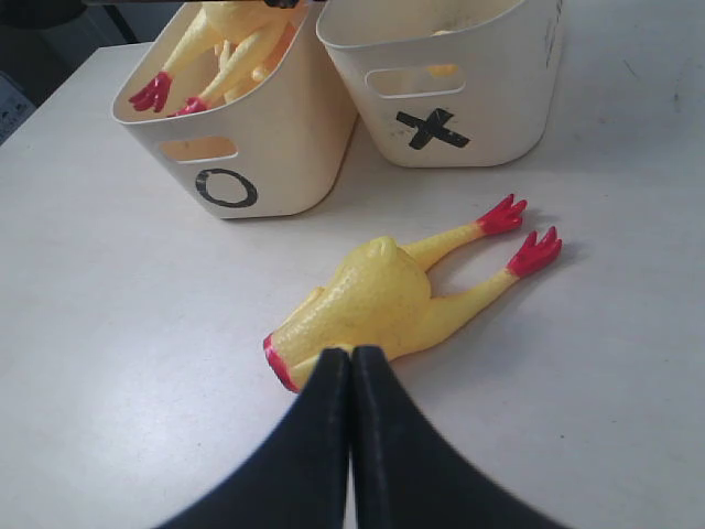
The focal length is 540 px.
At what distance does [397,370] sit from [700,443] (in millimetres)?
182

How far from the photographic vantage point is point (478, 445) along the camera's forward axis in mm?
338

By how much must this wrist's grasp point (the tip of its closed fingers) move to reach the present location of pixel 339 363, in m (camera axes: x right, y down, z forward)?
(-0.002, -0.008, -0.014)

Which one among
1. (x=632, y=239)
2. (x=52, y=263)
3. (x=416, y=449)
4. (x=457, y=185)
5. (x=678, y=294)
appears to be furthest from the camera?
(x=52, y=263)

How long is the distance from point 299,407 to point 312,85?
1.371 ft

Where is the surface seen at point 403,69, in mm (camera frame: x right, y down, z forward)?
(43, -140, 444)

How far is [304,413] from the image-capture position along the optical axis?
8.7cm

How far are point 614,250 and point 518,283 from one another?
0.069 metres

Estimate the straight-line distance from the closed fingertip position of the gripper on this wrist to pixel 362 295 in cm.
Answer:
24.4

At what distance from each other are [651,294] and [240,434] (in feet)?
0.986

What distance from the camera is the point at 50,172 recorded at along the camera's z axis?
0.775 m

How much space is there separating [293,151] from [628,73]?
12.00 inches

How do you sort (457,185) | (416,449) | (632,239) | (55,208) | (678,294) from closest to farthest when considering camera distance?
(416,449), (678,294), (632,239), (457,185), (55,208)

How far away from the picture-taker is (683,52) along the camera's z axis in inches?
18.76

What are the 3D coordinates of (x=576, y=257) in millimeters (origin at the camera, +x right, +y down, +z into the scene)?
(163, 12, 393)

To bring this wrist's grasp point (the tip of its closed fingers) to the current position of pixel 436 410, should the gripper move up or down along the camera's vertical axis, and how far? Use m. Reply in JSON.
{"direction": "down", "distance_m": 0.080}

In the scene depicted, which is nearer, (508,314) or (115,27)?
(508,314)

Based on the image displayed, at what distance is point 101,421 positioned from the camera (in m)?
0.459

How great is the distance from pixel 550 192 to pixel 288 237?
0.236 m

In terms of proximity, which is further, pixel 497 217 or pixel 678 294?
pixel 497 217

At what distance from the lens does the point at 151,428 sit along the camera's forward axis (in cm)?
43.5

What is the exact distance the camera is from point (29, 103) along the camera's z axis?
1.742m

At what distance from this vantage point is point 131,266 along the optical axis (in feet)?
1.886

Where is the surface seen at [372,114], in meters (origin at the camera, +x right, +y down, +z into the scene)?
(0.019, -0.108, 0.460)

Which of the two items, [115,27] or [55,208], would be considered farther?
[115,27]

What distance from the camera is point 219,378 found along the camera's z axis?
0.441 meters

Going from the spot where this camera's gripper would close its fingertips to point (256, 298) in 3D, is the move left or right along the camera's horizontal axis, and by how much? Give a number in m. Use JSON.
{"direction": "left", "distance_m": 0.084}
